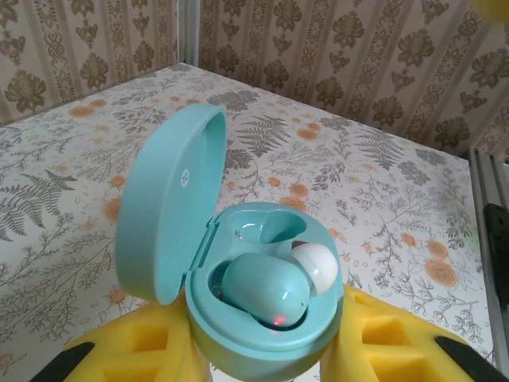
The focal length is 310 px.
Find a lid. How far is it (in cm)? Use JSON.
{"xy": [163, 163], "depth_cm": 5.5}
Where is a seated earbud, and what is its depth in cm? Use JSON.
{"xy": [273, 288], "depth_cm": 6.4}
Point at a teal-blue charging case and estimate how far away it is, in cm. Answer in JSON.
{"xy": [173, 246], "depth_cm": 7.3}
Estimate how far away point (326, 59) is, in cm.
69.9
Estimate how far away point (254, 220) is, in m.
0.103
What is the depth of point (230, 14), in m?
0.746
